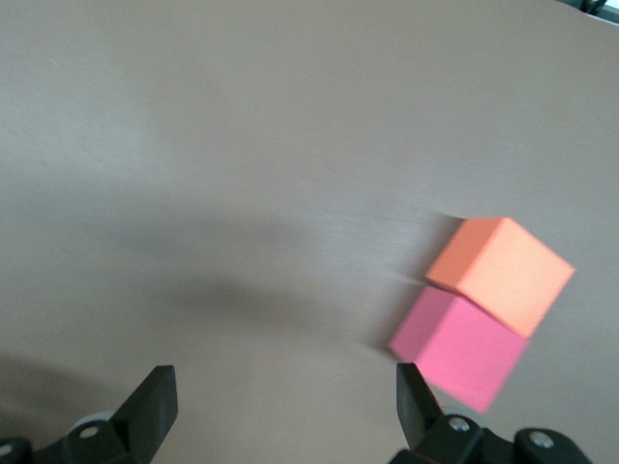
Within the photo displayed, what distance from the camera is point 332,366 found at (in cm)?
30.9

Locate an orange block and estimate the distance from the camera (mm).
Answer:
[502,270], 252 mm

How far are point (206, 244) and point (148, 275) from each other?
0.054 metres

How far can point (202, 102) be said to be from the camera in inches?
12.21

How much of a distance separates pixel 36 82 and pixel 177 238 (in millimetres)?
175

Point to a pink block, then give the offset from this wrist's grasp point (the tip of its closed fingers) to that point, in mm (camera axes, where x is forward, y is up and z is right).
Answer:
[456, 349], offset (90, -19, 109)

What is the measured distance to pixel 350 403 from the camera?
0.309 m

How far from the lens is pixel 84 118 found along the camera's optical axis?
30.7 centimetres

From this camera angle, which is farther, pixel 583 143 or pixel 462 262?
pixel 583 143

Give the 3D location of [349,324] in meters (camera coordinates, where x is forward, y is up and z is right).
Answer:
(0.310, -0.075, 0.031)

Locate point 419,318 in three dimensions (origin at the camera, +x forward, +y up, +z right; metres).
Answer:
(0.289, -0.066, 0.083)

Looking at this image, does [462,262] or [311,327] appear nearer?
[462,262]

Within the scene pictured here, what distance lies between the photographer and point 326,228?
311 millimetres

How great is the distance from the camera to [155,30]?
1.018ft

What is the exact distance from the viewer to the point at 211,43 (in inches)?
12.26

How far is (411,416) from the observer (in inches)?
4.95

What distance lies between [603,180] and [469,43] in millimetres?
163

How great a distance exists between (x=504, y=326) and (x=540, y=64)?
226 mm
